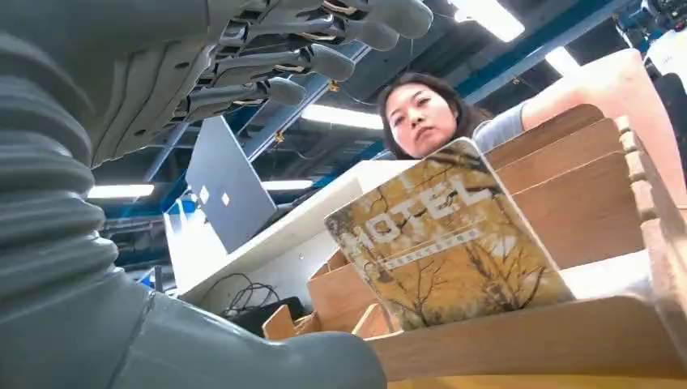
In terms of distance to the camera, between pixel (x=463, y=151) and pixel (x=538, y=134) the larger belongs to pixel (x=538, y=134).
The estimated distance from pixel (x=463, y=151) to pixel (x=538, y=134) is 153 mm.
